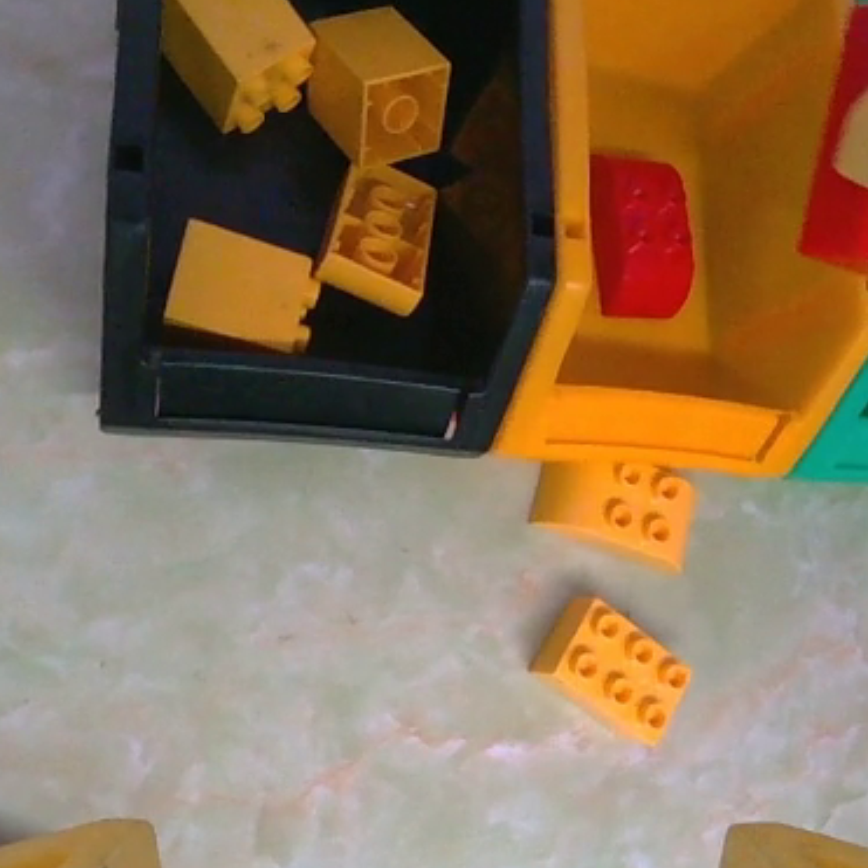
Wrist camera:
Question: The orange bin at pixel (696, 66) is the goal: which vertical direction on screen gets the red lego at pixel (639, 202) there?
Answer: up

Question: Find the orange bin at pixel (696, 66) in the image. Is the yellow lego at pixel (377, 92) to the right or left of it?
Answer: left

Question: Moving the yellow lego at pixel (377, 92) horizontally to reach the red lego at pixel (639, 202): right or left?
Answer: right

